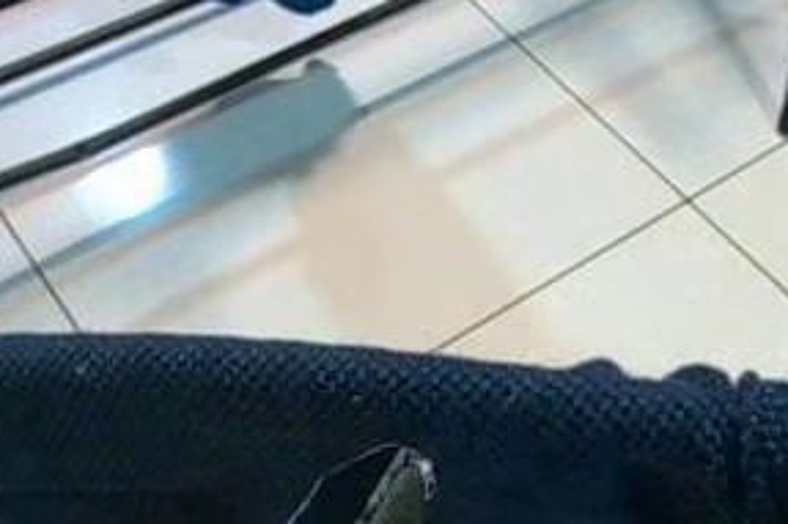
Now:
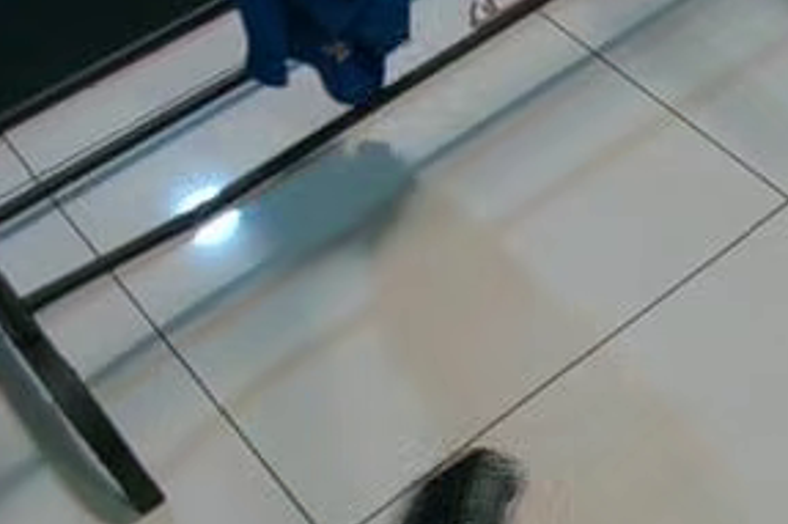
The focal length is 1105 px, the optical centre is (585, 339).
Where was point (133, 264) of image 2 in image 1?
[15, 193]
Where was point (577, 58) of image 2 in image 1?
[494, 42]
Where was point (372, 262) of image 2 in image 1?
[261, 222]
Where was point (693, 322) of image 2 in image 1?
[578, 308]
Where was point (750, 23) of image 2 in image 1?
[667, 26]
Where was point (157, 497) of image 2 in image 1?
hidden
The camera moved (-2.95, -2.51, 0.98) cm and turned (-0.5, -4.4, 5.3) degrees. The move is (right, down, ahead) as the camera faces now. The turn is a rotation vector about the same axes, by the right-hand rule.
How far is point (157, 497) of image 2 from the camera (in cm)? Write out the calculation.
Match in image 1: hidden, so can't triangulate
Estimated depth ≈ 89.1 cm
